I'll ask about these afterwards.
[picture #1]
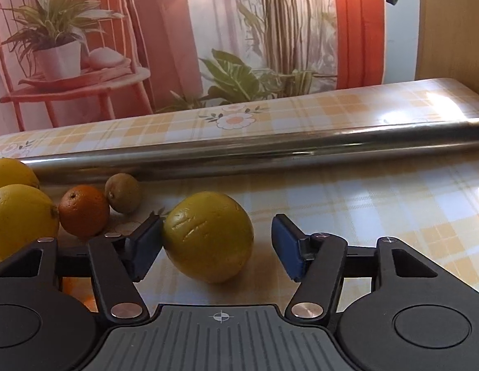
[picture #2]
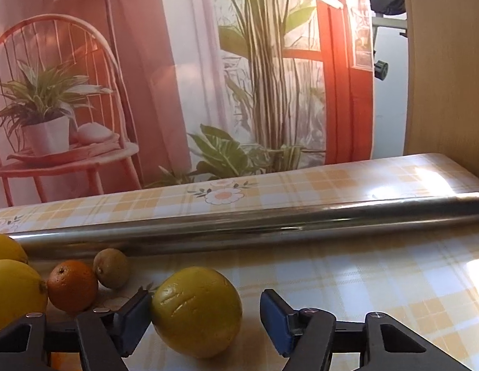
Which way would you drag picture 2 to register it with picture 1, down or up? up
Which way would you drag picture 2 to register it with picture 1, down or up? up
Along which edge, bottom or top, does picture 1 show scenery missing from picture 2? bottom
